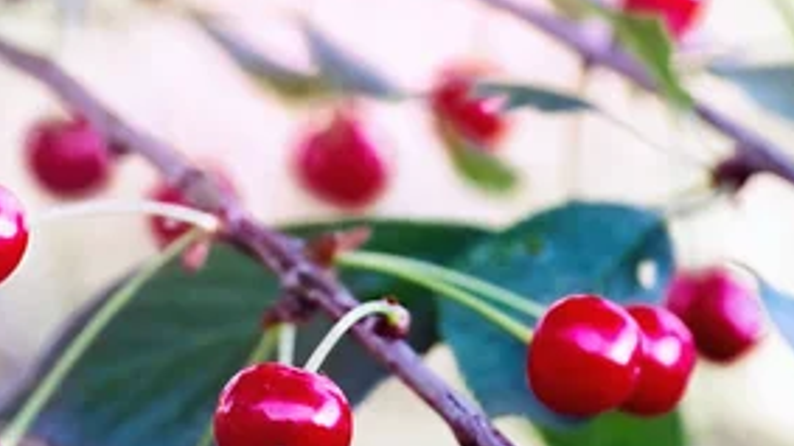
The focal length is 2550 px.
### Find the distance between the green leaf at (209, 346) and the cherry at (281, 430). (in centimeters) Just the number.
6.3

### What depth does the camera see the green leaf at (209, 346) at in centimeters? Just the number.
32.5

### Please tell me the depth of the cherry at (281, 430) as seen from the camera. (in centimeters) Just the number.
26.3

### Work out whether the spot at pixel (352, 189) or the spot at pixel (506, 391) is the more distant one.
spot at pixel (352, 189)

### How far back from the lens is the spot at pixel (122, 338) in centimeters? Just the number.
33.0

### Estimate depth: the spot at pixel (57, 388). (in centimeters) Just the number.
33.3

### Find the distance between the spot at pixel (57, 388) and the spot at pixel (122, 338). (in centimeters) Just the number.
1.1

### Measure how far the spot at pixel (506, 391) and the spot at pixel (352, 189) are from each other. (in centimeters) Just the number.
14.3

